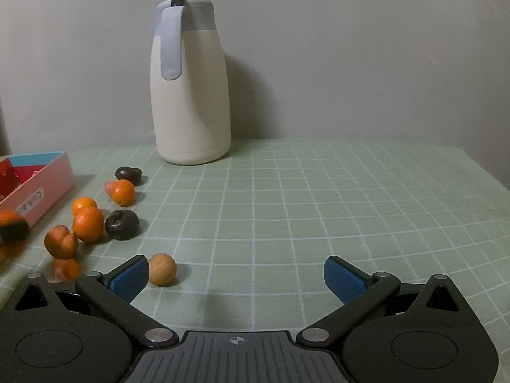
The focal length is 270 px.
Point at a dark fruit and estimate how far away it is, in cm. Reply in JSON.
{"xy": [121, 224], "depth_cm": 25.7}
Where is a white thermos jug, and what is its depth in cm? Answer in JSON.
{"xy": [188, 78], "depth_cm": 35.2}
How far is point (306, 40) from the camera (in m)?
0.447
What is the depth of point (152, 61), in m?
0.366
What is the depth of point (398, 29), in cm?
40.4
